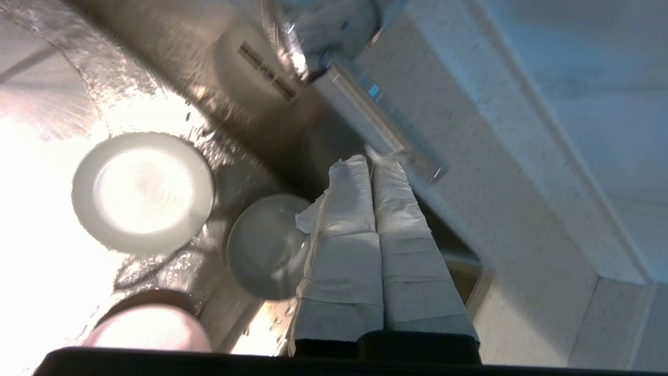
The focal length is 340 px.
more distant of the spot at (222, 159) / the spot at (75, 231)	the spot at (222, 159)
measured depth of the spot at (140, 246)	356 mm
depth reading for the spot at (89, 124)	341 mm
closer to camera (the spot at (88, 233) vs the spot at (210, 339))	the spot at (88, 233)
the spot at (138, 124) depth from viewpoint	358 mm
